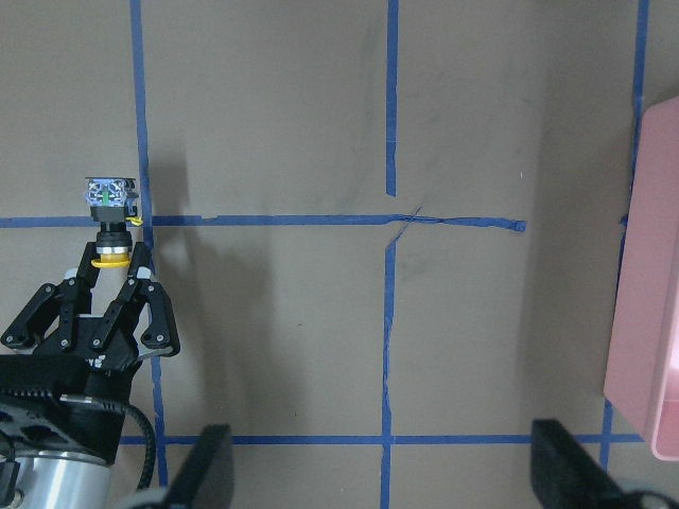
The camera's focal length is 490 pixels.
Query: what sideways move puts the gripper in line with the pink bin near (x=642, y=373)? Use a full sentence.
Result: The side-to-side move that centers the gripper on the pink bin near (x=642, y=373) is 25.6 centimetres to the right.
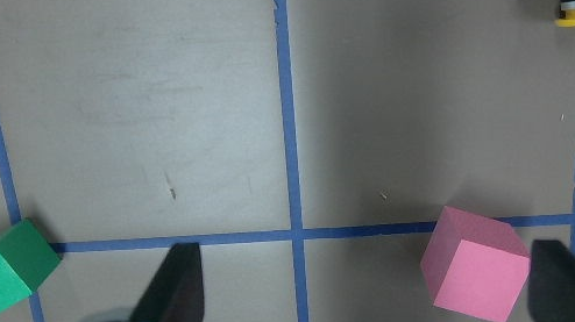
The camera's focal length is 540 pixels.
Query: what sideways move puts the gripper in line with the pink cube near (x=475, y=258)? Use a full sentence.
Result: The side-to-side move that centers the gripper on the pink cube near (x=475, y=258) is 9.3 centimetres to the right.
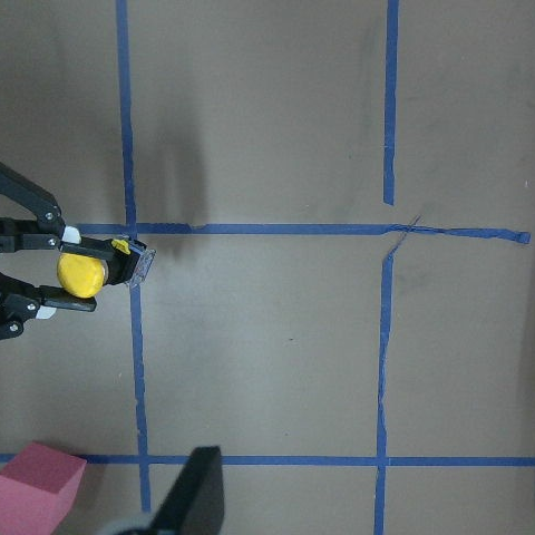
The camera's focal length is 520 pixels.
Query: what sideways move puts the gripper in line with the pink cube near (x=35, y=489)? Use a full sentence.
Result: The side-to-side move that centers the gripper on the pink cube near (x=35, y=489) is 28.7 centimetres to the left.
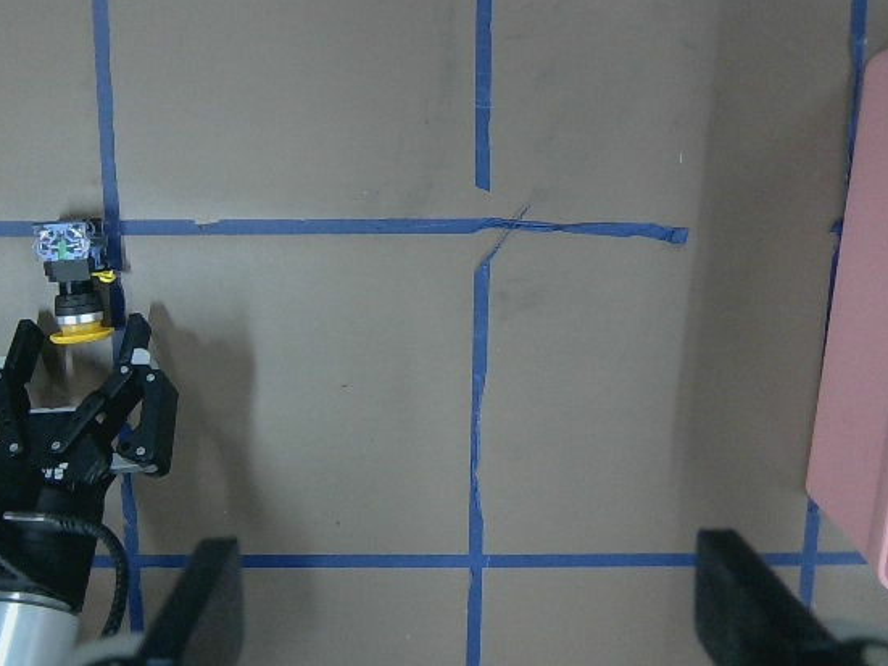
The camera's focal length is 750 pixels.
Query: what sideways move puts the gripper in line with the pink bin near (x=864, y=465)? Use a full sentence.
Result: The side-to-side move that centers the gripper on the pink bin near (x=864, y=465) is 25.6 centimetres to the right.
